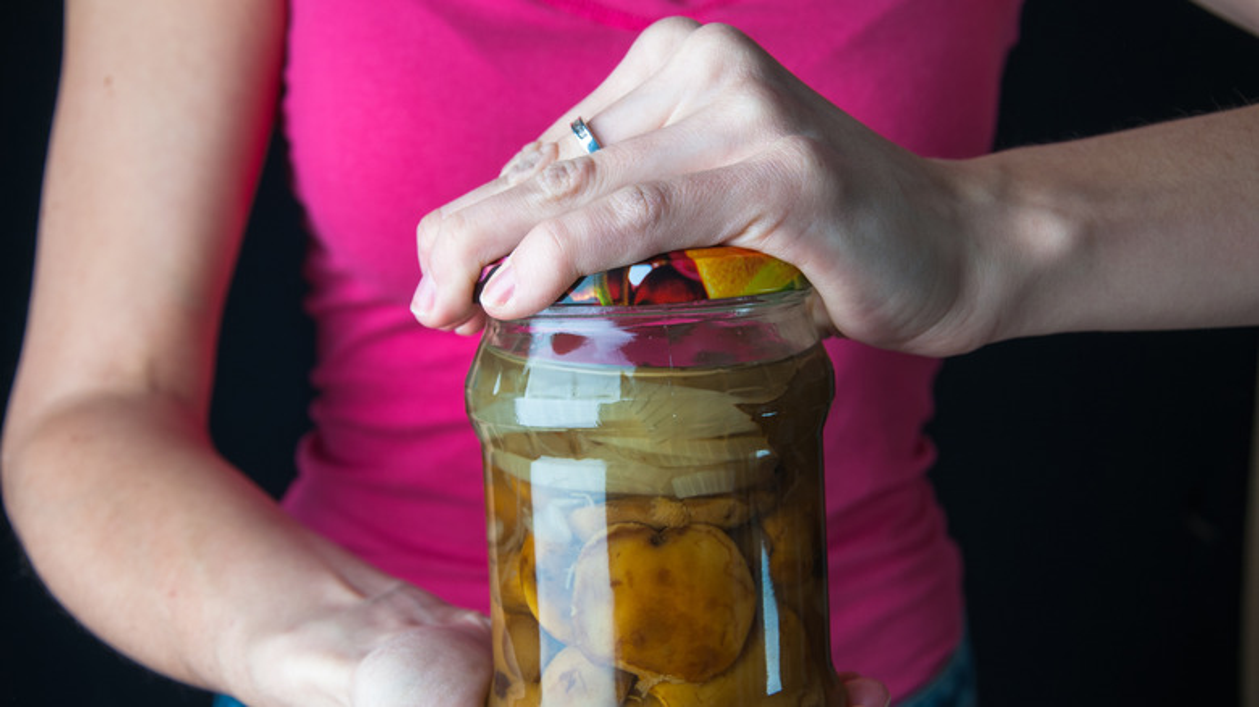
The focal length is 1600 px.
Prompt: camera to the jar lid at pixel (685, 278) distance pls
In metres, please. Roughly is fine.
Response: approximately 0.40 metres

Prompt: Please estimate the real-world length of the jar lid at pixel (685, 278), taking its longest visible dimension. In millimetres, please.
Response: approximately 79 millimetres

